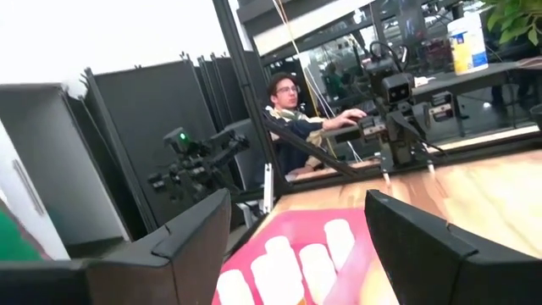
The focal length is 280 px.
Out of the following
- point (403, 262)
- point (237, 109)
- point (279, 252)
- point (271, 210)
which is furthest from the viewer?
point (237, 109)

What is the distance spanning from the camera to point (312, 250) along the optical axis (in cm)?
36.7

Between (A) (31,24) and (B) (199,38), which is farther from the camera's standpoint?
(B) (199,38)

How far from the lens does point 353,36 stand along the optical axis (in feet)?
10.888

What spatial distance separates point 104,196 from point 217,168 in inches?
99.03

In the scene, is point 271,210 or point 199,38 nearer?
point 271,210

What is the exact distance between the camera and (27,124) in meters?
2.685

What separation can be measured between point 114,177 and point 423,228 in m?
2.933

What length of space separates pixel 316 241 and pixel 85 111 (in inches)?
102.35

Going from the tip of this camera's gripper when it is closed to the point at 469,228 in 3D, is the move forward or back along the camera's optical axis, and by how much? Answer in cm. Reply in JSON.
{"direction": "forward", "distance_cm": 31.3}

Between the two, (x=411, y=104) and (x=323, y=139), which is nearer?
(x=411, y=104)

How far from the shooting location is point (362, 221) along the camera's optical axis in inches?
17.76

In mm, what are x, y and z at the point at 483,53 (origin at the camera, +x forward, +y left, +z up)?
(1107, -843, 404)

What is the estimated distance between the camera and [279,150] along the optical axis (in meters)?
0.846

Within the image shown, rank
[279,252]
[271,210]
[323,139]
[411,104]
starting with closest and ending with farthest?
[279,252] → [411,104] → [271,210] → [323,139]

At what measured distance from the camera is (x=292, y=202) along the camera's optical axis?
0.777 meters

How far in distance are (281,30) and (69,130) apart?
262.7 cm

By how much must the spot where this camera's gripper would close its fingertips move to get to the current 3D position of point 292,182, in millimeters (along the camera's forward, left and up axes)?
(770, -43, -75)

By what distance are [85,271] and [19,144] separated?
3.792 metres

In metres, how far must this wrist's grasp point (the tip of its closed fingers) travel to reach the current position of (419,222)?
0.044

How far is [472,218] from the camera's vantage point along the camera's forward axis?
444mm

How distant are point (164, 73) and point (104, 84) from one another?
20.24 inches

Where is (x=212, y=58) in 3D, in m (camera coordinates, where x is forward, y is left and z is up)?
(2.928, 0.670, 1.015)

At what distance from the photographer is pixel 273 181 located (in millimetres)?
838

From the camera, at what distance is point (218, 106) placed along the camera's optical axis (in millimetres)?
2778

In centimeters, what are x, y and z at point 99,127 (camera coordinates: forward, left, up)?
(223.5, 144.4, 21.1)

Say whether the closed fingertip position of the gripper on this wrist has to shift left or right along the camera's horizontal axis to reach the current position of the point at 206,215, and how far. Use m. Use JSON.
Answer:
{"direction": "left", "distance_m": 0.031}
